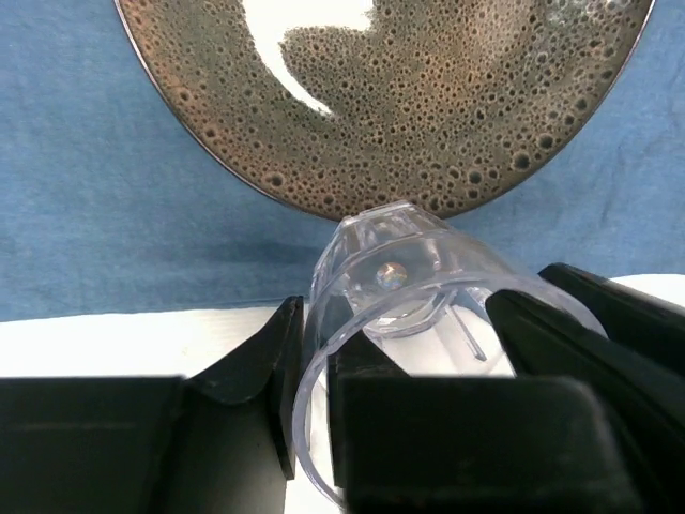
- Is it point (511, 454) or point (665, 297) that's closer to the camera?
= point (511, 454)
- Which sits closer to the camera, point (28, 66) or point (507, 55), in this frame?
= point (28, 66)
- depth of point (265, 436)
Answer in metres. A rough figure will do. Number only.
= 0.07
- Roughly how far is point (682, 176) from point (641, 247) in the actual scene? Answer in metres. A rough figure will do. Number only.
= 0.05
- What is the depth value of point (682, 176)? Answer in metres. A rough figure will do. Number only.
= 0.27
